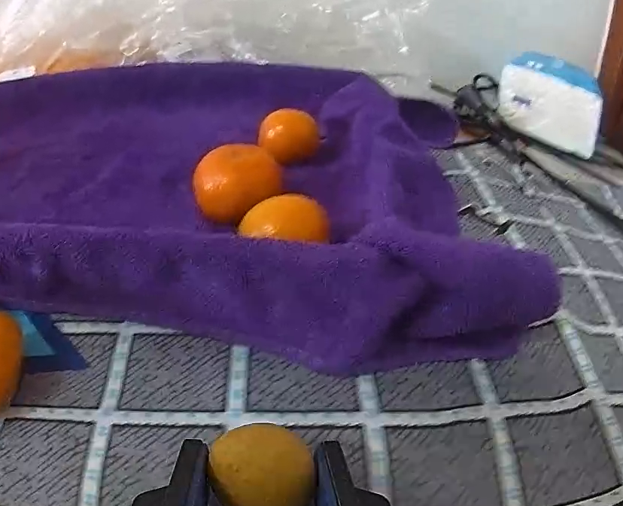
[request] Nearer to camera: the point at (527, 259), or the yellow fruit at (262, 485)?
[reply] the yellow fruit at (262, 485)
[request] Estimate depth: the checked bed cover at (478, 427).
[reply] 135 millimetres
[request] The purple towel at (117, 254) is how far from the camera?
[reply] 148 millimetres
